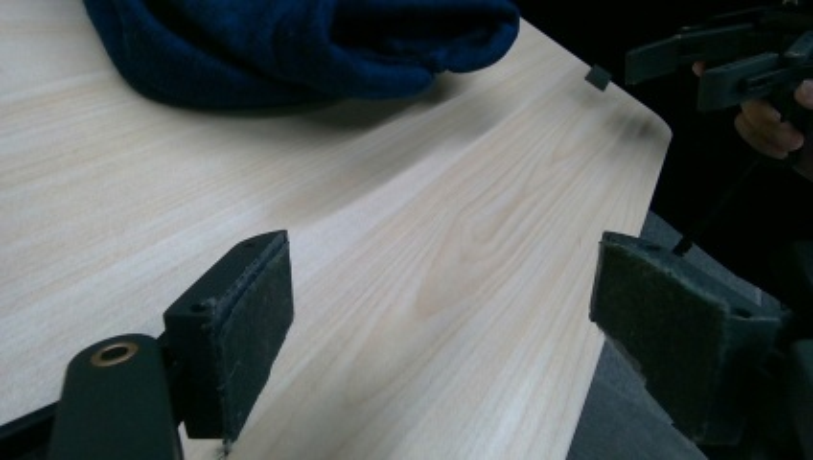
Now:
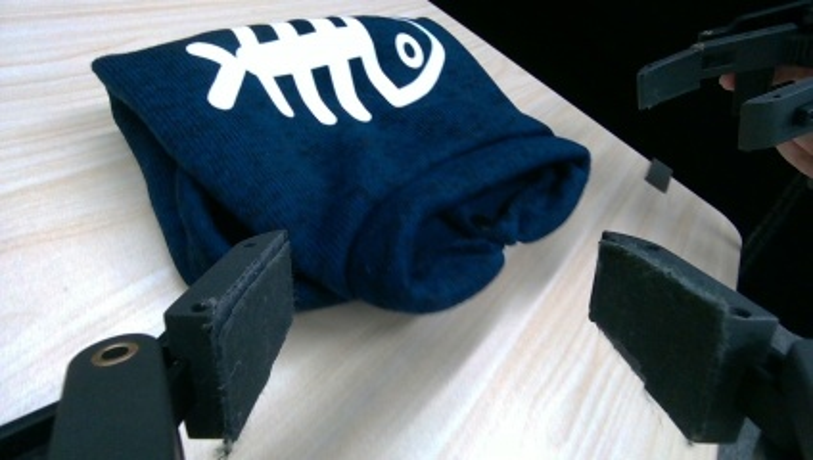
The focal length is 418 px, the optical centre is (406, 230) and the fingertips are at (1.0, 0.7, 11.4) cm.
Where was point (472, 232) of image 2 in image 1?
[399, 55]
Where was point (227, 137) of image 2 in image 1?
out of view
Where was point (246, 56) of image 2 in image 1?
out of view
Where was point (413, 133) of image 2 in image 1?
out of view
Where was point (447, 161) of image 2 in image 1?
out of view
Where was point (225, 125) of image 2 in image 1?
out of view
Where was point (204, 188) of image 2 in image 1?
out of view
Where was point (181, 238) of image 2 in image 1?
[118, 38]
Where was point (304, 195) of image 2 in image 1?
out of view
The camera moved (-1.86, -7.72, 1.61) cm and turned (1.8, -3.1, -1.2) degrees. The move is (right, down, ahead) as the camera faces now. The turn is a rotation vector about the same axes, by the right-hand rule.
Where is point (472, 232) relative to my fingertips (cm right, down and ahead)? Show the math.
In image 1: (399, 55)
Lens distortion: small
With the camera's turn undone = (399, 55) rotated by (-1.8, 3.1, 1.2) degrees = (425, 70)
Disparity in y = 70 - 232 = -162 px
Pixels from centre = 70 - 230 = -160 px
Depth = (focal length * move down - pixels from centre * move ahead) / disparity = (418 * (-7.72) - (-160) * 1.61) / (-162) = (-3226.96 - (-257.6)) / (-162) = -2969.36 / (-162) = 18.3 cm
Right of the camera = (x - centre x) * depth / focal length = (472 - 406) * 18.3 / 418 = 2.9 cm
Down from the camera = (y - centre y) * depth / focal length = (232 - 230) * 18.3 / 418 = 0.1 cm
From the fingertips = (right, down, depth) - fingertips = (2.9, 0.1, 18.3) - (1.0, 0.7, 11.4) = (1.9, -0.6, 6.9) cm
Between the fingers? no
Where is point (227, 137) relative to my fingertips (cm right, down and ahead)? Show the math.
In image 1: out of view, so can't triangulate
Depth by eye: about 15.0 cm
Right of the camera = (x - centre x) * depth / focal length = (227 - 406) * 15.0 / 418 = -6.4 cm
Down from the camera = (y - centre y) * depth / focal length = (137 - 230) * 15.0 / 418 = -3.3 cm
From the fingertips = (right, down, depth) - fingertips = (-6.4, -3.3, 15.0) - (1.0, 0.7, 11.4) = (-7.4, -4.0, 3.6) cm
Between the fingers? no
